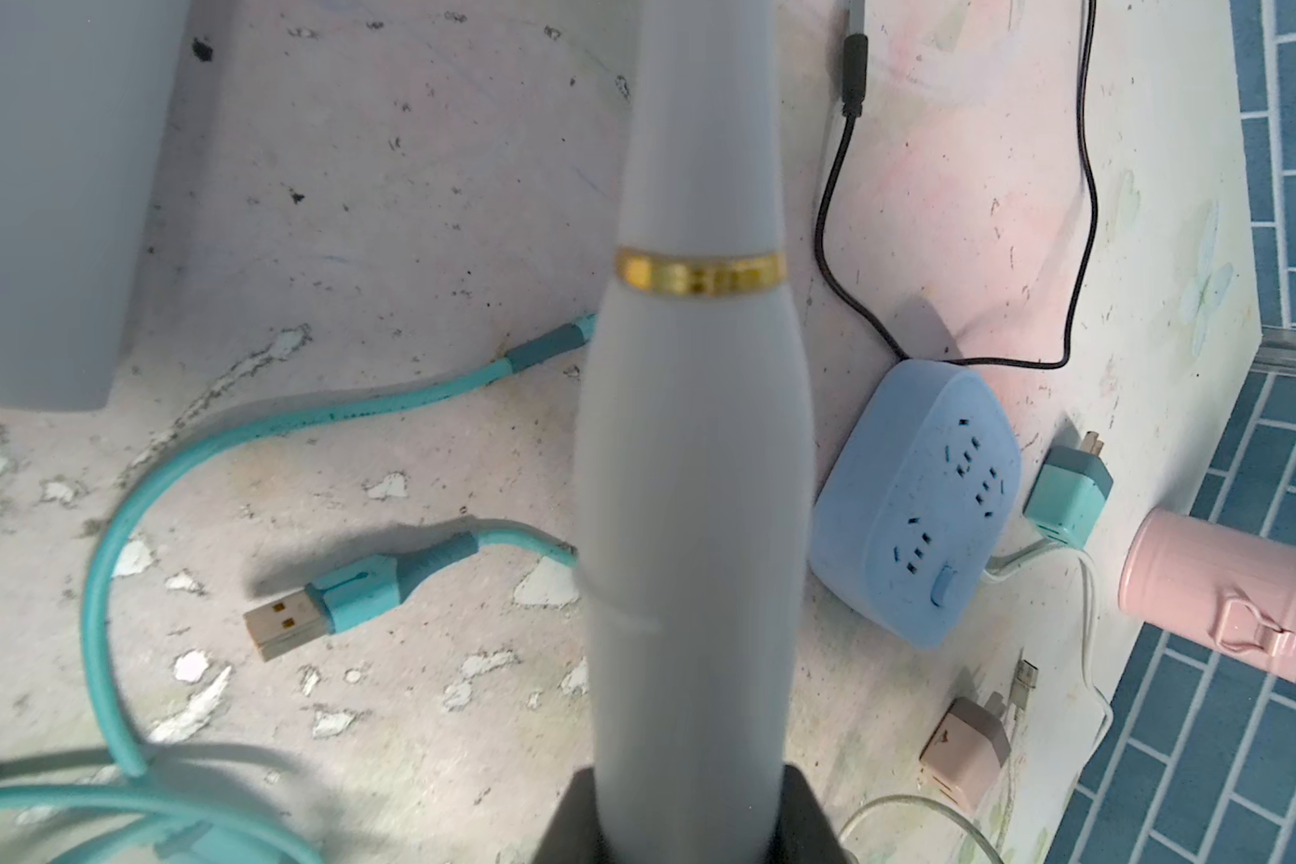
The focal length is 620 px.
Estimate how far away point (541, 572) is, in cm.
17.9
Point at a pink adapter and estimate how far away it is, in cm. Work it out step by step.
Pixel: (967, 749)
Edges: (942, 792), (993, 712)
Apparent span = sqrt((993 - 942)^2 + (792 - 712)^2) = 95 px
True span: about 5.1 cm
Depth = focal length * true span / apparent span = 620 * 5.1 / 95 = 33.3 cm
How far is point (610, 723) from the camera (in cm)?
6.9
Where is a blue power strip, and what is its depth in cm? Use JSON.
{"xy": [920, 511], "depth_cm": 23.9}
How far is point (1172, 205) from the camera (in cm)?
40.0
